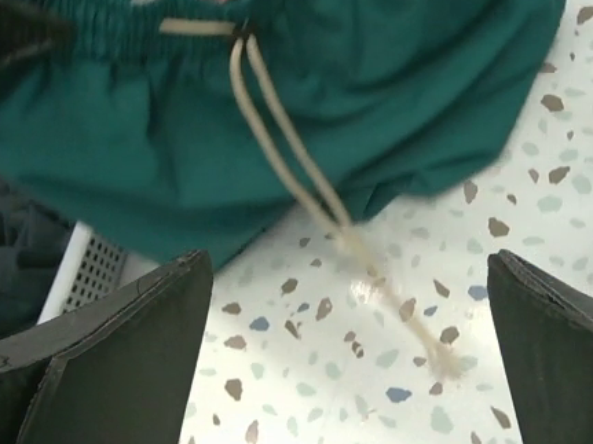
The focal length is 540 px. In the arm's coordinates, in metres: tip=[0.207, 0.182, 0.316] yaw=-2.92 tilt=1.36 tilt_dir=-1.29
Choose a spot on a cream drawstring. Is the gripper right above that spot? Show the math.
Cream drawstring: at (445, 363)
Going straight down, the gripper lands at: (466, 397)
Gap right in the picture: about -0.014 m
Gap up in the picture: about 0.026 m
Picture right, in the arm's axes = (cos(yaw), sin(yaw)) = (cos(-2.92), sin(-2.92)) = (-0.976, -0.220)
Picture up, in the arm's axes = (-sin(yaw), cos(yaw)) = (0.220, -0.976)
Move = gap right * picture right + gap up * picture up = -0.014 * (-0.976, -0.220) + 0.026 * (0.220, -0.976) = (0.019, -0.022) m
Target = tip + move = (0.207, 0.182) + (0.019, -0.022) = (0.226, 0.160) m
Distance to move = sqrt(0.019^2 + (-0.022)^2) = 0.029 m
Lined up (within 0.02 m)? 0.029 >= 0.02, so no
